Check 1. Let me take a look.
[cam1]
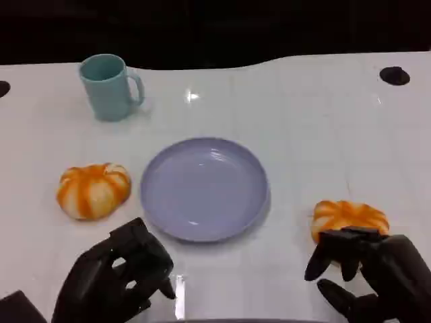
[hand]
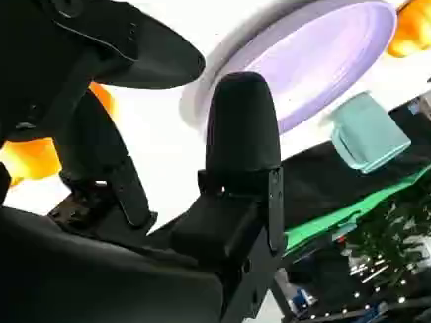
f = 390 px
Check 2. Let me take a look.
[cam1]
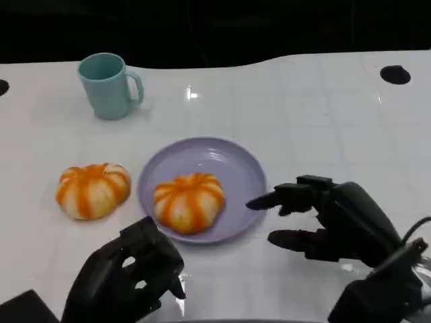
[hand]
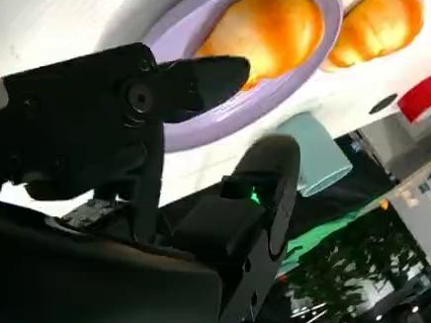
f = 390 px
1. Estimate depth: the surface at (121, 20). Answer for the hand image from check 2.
The depth is 23.3cm.
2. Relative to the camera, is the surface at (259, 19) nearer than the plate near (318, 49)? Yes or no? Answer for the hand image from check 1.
Yes.
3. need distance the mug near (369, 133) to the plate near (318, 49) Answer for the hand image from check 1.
Around 22.8cm, point to point.
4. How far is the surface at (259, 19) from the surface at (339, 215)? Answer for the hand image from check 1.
86.6cm
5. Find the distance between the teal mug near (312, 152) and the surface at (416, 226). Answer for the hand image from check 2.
About 227.7cm, straight-line.
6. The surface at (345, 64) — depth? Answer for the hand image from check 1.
I'd estimate 38.9cm.
